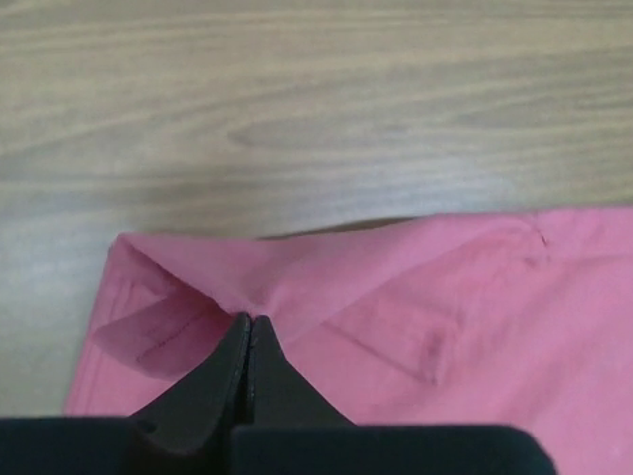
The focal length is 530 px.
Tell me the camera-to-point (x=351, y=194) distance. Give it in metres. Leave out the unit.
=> 0.27
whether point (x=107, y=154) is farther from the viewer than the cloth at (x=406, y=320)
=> No
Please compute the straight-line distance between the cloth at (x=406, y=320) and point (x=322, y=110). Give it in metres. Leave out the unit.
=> 0.11
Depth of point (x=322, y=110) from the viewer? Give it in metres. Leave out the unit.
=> 0.26
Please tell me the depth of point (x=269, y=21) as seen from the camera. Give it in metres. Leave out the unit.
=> 0.25
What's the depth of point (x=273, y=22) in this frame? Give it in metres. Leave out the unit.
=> 0.25
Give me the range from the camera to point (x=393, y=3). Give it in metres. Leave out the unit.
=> 0.27
